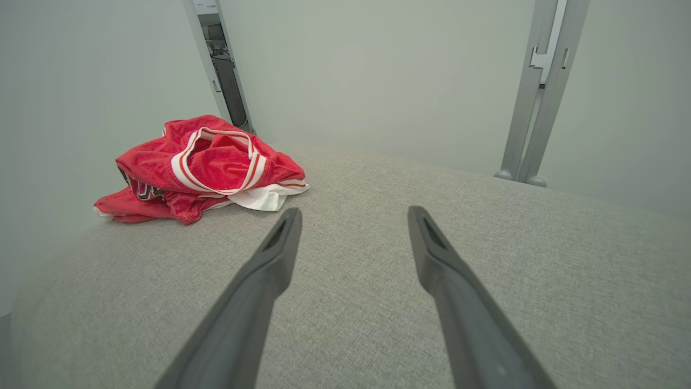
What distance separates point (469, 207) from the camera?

29.7 centimetres

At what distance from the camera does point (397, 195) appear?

33.1 centimetres

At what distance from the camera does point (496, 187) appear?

33.5 centimetres

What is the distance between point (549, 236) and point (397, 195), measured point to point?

15.8 centimetres

